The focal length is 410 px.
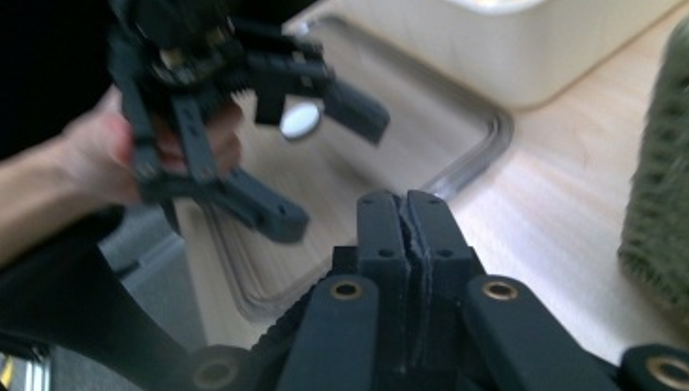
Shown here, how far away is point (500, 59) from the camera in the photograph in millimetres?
230

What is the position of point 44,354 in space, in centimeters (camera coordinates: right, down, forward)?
(-97.1, 51.4, 134.3)

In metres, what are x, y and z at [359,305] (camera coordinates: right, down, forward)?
(0.002, 0.018, 0.065)

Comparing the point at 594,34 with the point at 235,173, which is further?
the point at 594,34

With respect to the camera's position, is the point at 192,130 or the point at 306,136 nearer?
the point at 192,130

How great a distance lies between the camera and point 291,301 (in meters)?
0.23

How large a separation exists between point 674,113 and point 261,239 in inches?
9.13

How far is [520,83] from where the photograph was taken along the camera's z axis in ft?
0.78

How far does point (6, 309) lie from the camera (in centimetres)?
32.3

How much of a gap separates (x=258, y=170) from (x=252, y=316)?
12.8 centimetres

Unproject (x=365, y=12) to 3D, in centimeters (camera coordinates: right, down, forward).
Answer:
(1.9, -16.4, 36.5)

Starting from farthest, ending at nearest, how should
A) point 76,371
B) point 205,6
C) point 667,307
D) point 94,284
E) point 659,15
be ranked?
point 76,371 > point 94,284 > point 659,15 > point 205,6 > point 667,307

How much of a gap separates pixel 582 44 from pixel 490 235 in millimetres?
125

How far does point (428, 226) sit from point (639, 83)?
0.22 meters

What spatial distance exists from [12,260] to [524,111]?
39.0 cm

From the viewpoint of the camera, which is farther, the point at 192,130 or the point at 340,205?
the point at 340,205

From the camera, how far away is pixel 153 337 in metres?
0.45

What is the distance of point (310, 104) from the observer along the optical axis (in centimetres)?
34.7

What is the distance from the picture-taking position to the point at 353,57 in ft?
1.22

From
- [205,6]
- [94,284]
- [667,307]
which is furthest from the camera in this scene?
[94,284]

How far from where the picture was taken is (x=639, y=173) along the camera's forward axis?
5.25 inches

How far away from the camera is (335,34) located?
412 mm

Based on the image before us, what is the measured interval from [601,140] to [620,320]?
103 millimetres
